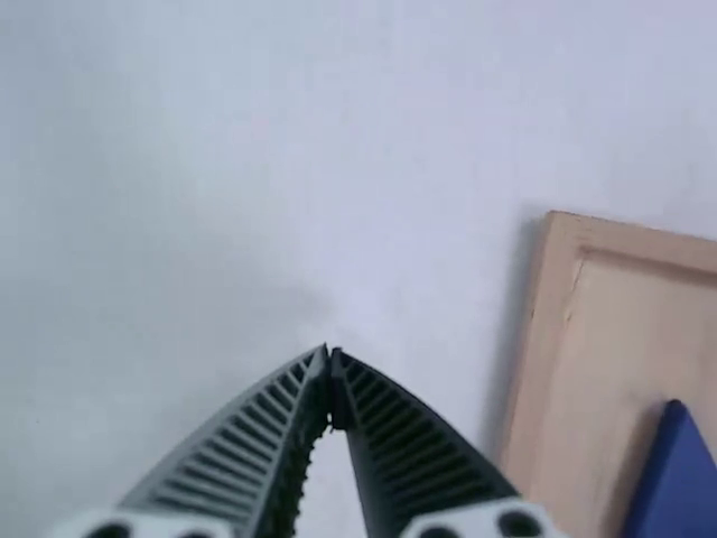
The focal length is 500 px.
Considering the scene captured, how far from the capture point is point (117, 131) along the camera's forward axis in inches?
6.68

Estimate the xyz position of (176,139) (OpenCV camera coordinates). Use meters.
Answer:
(-0.060, -0.044, 0.168)

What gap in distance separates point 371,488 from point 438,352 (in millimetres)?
76

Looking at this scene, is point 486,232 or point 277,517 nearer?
point 277,517

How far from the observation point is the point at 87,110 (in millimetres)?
171

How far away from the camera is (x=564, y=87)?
0.164 metres

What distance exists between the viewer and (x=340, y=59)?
168 millimetres

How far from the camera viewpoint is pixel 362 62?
16.7 centimetres

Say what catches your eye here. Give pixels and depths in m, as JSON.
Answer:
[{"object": "tray", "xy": [555, 337], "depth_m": 0.159}]

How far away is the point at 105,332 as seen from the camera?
0.544 feet

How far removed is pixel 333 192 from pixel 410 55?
52 mm

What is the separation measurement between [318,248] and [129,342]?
69mm

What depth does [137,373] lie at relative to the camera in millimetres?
164

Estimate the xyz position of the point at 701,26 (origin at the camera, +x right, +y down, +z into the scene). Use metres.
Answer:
(0.112, -0.080, 0.163)

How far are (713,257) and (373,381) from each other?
0.394 feet

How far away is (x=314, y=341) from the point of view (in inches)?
6.39

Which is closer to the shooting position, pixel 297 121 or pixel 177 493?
pixel 177 493
